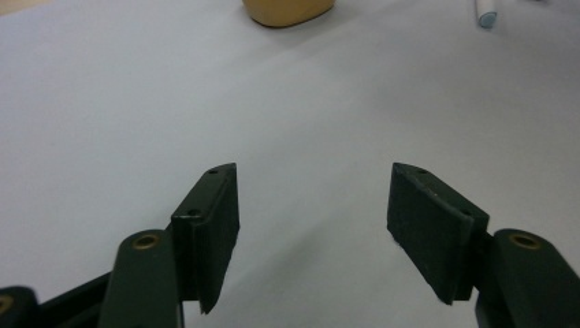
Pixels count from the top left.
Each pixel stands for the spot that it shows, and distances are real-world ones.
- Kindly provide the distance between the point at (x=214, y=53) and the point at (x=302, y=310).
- Roughly 19.0 cm.
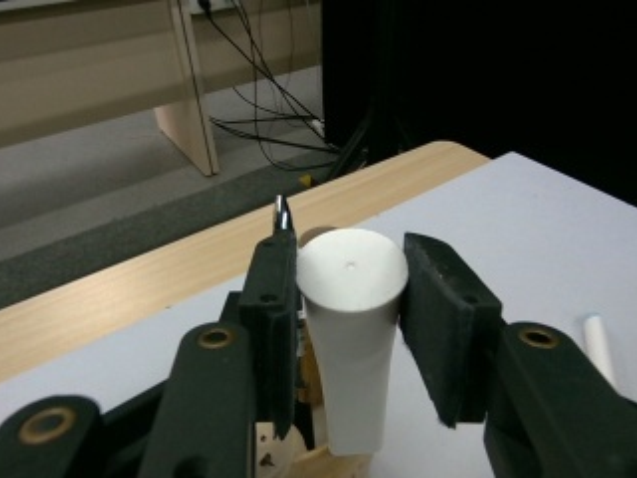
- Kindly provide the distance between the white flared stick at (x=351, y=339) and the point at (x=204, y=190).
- Roughly 168.6 cm.
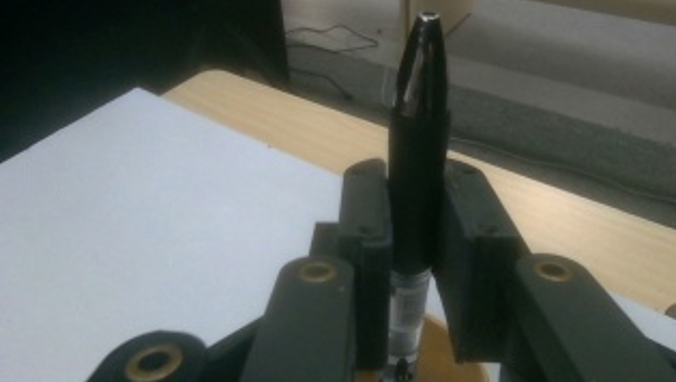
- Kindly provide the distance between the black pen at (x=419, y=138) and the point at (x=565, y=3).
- Roughly 155.2 cm.
